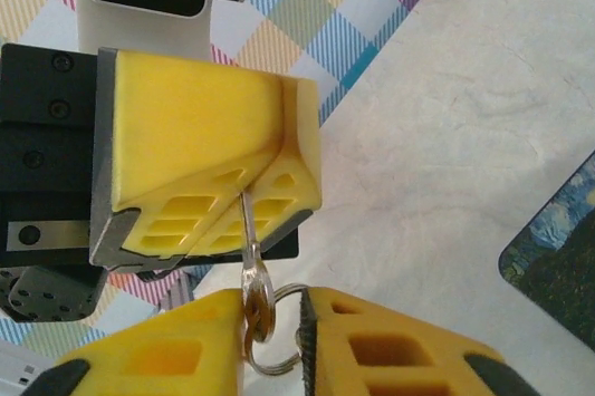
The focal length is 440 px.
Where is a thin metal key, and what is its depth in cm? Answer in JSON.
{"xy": [258, 295], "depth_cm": 8.4}
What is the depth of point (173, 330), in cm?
7.2
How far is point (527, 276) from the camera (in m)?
0.242
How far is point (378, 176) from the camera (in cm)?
51.6
